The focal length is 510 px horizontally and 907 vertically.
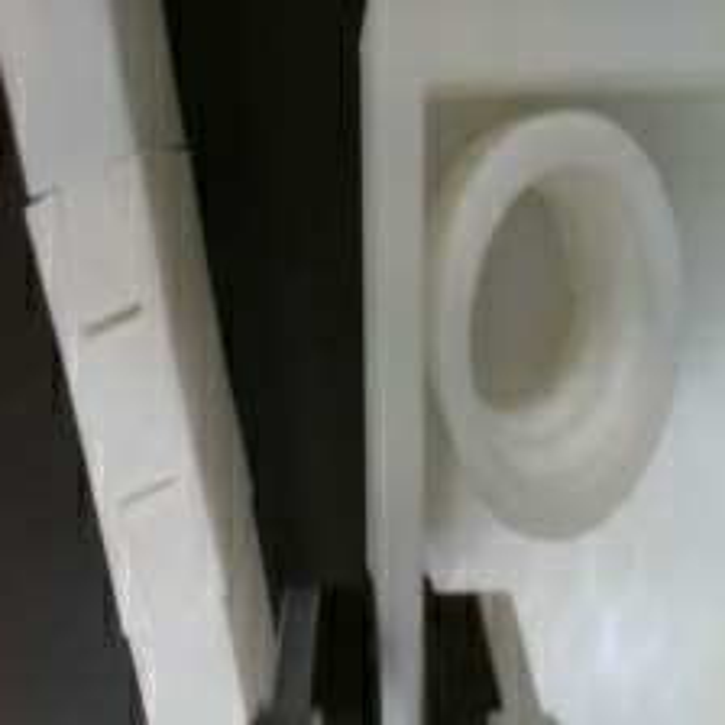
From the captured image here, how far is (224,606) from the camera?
0.104 m

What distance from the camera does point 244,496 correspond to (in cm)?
12.4

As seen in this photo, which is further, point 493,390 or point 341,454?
point 341,454

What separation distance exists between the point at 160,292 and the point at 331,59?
0.049 m

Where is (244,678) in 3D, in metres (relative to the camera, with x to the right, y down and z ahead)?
(-0.026, 0.038, 0.108)

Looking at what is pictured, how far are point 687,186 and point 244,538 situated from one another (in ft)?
0.323

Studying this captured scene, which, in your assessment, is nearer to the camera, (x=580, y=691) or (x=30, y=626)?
(x=580, y=691)

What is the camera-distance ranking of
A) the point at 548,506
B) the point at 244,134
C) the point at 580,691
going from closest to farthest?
1. the point at 548,506
2. the point at 580,691
3. the point at 244,134

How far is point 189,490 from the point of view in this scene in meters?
0.100

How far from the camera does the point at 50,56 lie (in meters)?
0.087

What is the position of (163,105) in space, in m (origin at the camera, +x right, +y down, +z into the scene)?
(-0.043, -0.030, 0.107)

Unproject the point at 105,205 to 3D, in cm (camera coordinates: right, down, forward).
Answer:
(-4.7, -1.5, 9.1)

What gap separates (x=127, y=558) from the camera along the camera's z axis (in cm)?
10.2

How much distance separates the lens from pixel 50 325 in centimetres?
12.3

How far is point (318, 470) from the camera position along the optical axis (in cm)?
13.0

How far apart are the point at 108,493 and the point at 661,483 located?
0.105 meters

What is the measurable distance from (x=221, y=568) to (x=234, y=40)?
0.215ft

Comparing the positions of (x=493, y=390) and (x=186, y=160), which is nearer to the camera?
(x=493, y=390)

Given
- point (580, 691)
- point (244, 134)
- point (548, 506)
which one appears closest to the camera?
point (548, 506)

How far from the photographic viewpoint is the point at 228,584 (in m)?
0.105

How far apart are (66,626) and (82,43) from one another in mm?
90

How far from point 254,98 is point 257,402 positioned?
0.041 metres

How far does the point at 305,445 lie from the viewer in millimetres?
129
